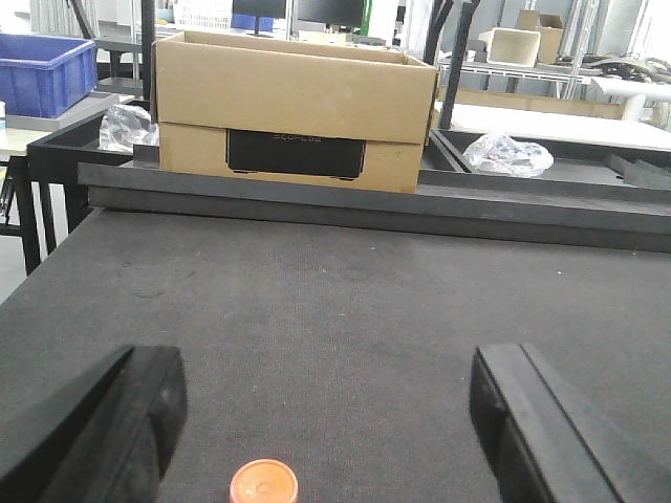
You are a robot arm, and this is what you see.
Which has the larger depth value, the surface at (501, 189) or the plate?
Not in frame.
how far away is the surface at (633, 157) from the small orange round cap at (264, 483)
In inches, please. Number only.
82.8
Find the depth of the cardboard box at (295, 110). In inches, please. Number only.
34.2
the depth at the blue bin in inches? Number only.
53.1
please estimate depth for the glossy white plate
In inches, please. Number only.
Not visible.
